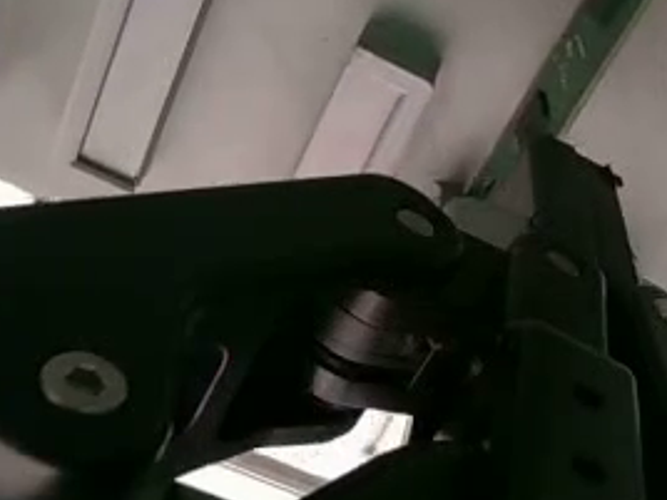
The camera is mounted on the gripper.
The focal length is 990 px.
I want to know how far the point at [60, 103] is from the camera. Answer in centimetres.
22.5
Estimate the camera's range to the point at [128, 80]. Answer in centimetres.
20.9
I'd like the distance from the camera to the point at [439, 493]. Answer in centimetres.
8.4
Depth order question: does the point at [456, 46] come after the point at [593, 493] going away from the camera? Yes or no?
Yes
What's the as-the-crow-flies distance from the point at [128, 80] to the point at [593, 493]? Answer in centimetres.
15.3
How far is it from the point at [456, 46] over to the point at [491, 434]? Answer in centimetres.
12.6
